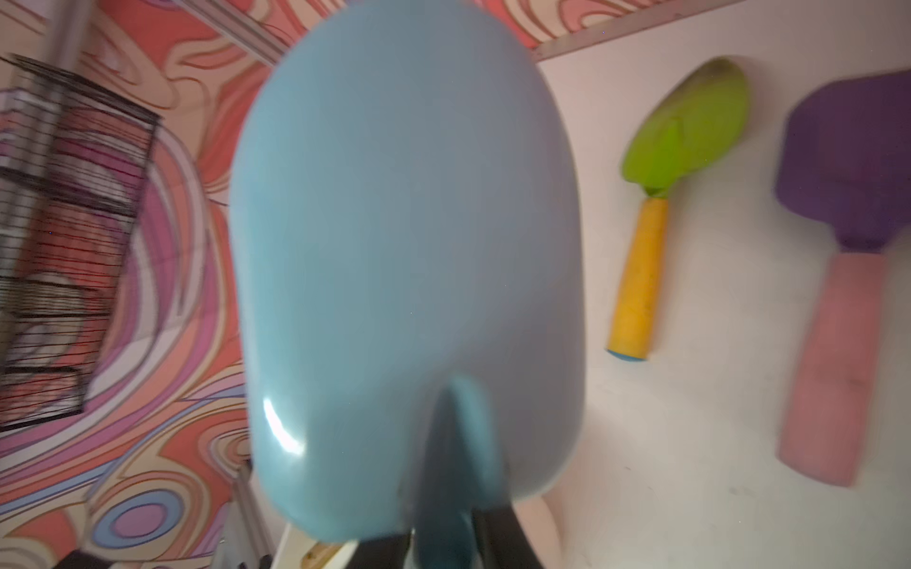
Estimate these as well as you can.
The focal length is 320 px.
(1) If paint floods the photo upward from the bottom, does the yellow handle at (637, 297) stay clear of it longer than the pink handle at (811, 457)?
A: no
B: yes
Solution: B
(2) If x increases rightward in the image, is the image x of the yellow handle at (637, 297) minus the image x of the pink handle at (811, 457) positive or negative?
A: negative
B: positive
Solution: A
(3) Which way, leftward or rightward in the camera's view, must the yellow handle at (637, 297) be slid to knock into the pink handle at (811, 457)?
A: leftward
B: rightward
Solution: B
